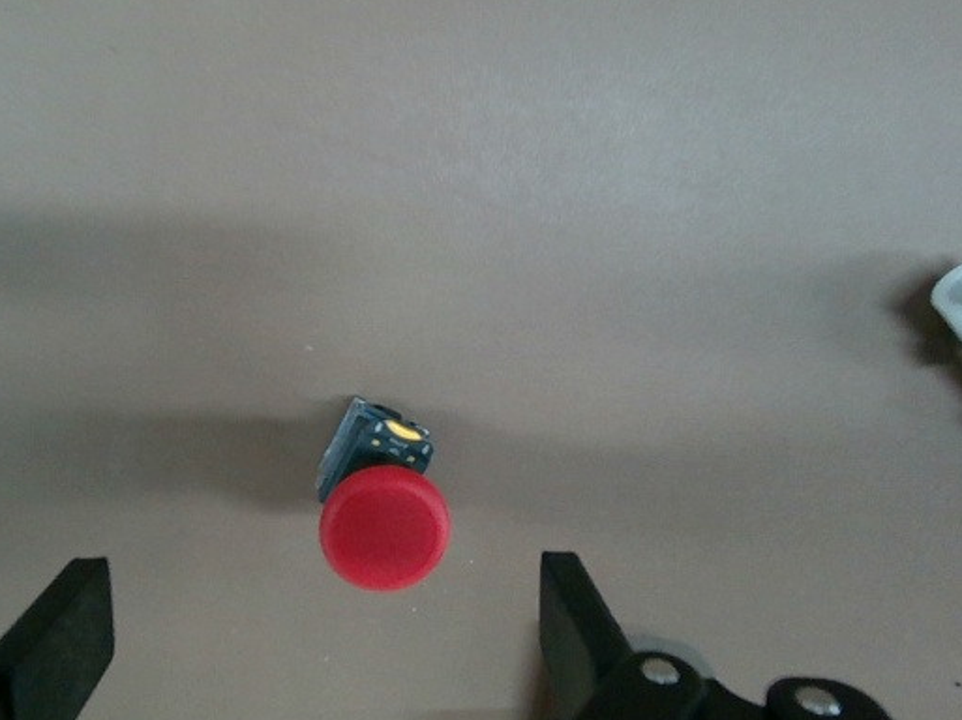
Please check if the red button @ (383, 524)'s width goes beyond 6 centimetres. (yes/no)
No
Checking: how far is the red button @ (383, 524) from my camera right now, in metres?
0.214
